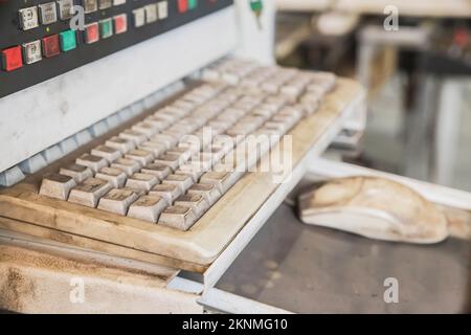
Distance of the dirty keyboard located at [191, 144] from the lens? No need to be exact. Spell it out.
Six hundred fifty-nine millimetres.
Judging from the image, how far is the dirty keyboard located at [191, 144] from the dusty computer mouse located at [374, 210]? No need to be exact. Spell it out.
One hundred twenty-three millimetres.
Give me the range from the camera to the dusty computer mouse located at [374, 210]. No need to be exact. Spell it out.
Six hundred fifty-two millimetres.
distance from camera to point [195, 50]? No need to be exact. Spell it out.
Seven hundred ninety-nine millimetres.
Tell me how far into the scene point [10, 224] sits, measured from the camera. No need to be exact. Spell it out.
Five hundred ninety-six millimetres.
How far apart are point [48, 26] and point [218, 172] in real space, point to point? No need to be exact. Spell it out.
One hundred thirty-two millimetres.
